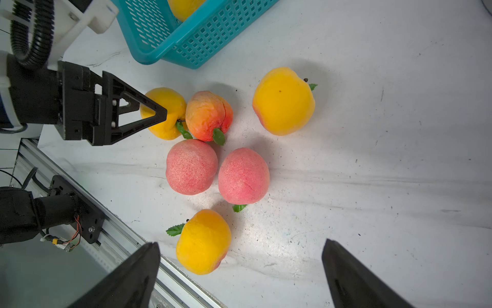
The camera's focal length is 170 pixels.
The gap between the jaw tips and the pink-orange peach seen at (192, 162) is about 16 centimetres.
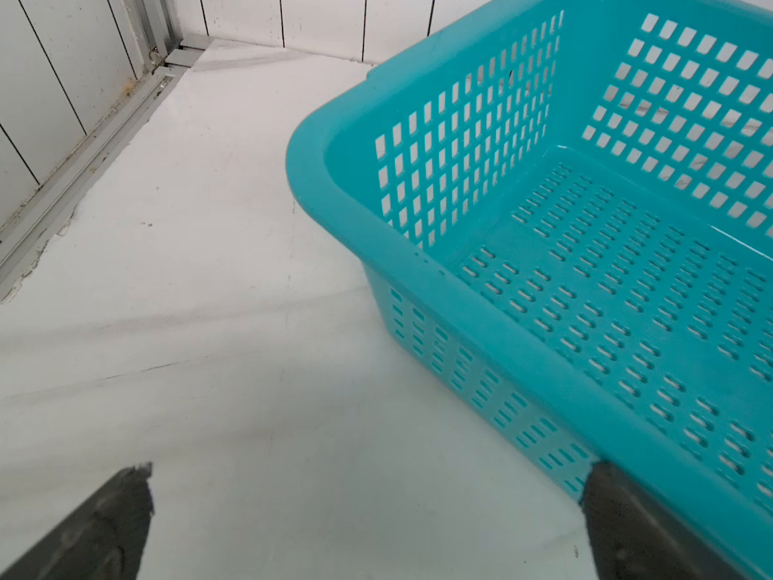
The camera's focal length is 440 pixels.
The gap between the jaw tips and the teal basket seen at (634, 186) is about 28 centimetres.
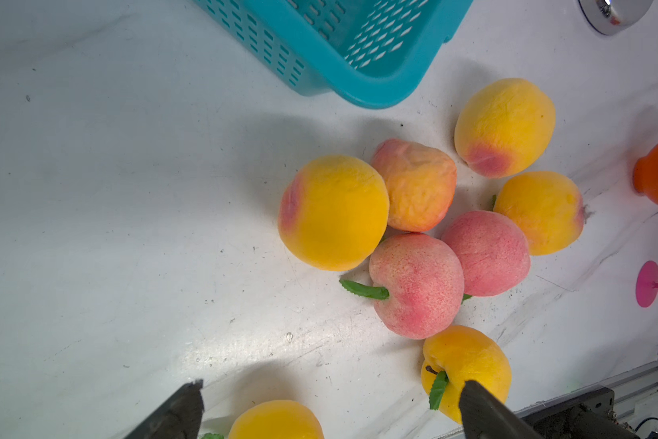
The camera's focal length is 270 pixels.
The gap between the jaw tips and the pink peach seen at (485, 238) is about 20 centimetres.
